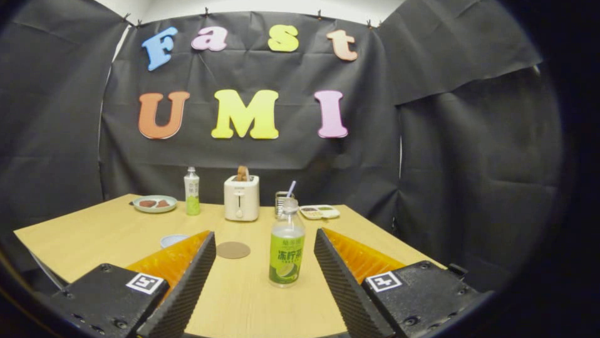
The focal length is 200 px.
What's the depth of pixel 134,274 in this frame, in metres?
0.057 metres
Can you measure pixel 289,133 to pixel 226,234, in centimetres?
62.8 centimetres
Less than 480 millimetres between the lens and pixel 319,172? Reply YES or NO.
NO
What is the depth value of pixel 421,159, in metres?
0.921 metres
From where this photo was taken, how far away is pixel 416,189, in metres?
0.947 metres
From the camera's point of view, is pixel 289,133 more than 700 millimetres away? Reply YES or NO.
YES
